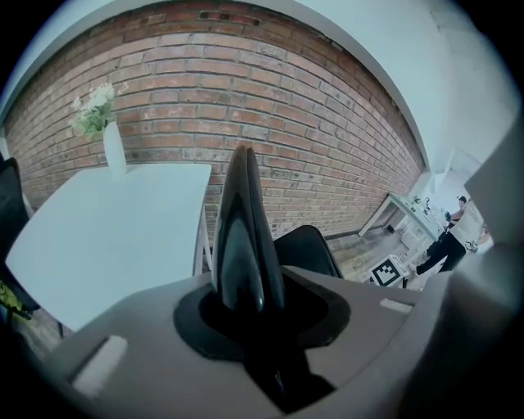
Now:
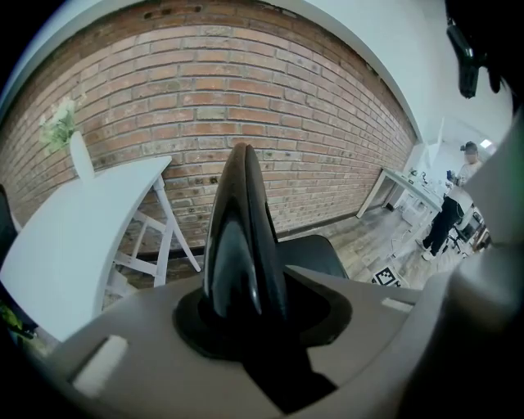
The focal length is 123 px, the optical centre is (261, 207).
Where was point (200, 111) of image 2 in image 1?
[245, 129]
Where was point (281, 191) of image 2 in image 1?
[298, 207]
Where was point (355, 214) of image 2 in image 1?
[357, 232]
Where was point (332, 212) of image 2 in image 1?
[337, 228]
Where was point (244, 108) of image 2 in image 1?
[284, 133]
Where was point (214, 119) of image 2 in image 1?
[256, 138]
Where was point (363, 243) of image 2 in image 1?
[361, 260]
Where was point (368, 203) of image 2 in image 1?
[370, 223]
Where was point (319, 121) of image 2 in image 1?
[343, 151]
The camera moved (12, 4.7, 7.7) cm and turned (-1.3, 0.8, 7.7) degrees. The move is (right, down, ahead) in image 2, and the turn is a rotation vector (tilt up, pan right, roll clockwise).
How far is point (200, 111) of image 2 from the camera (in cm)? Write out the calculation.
In image 1: (245, 129)
Lens distortion: too large to triangulate
Depth by eye ≈ 37.4 cm
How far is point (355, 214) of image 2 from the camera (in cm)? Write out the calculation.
In image 1: (357, 232)
Lens distortion: too large to triangulate
Depth by eye ≈ 149.1 cm
